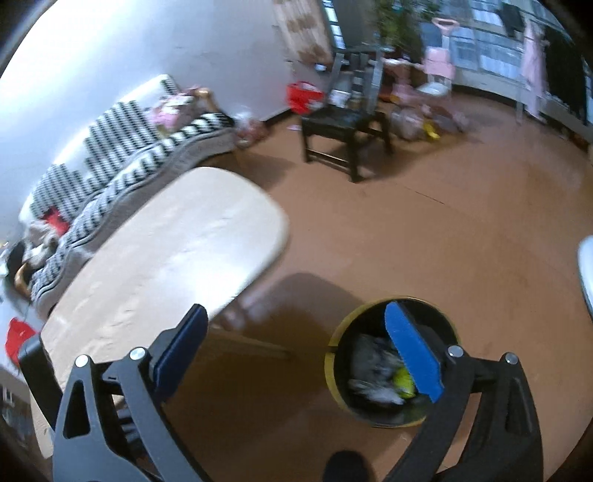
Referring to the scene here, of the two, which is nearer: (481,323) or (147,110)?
(481,323)

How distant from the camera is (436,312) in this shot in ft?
1.129

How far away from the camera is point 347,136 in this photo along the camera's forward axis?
3.059ft

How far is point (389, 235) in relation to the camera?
796 millimetres

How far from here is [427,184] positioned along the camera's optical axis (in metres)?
0.906

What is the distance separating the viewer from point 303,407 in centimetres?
50.5

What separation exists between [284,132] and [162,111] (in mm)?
1047

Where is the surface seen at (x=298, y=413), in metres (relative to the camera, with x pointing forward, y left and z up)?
(0.496, -0.005, -0.467)

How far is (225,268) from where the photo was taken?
0.983ft

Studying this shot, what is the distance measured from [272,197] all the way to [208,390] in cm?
93.0

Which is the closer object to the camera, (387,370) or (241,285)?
(241,285)

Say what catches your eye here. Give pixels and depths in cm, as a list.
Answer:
- light wooden table [178, 245]: 37.3 cm
- dark chair [345, 122]: 94.5 cm
- red basket [302, 95]: 182.0 cm
- black-and-white patterned sofa [122, 156]: 109.1 cm

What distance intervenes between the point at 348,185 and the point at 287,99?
57.58 inches

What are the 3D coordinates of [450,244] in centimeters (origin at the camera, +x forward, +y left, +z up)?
(68.4, -55.2, -0.5)

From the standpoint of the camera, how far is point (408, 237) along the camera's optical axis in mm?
764

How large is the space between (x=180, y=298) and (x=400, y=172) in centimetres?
108.2

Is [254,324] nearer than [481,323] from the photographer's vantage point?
No

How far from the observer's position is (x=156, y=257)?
0.371 metres
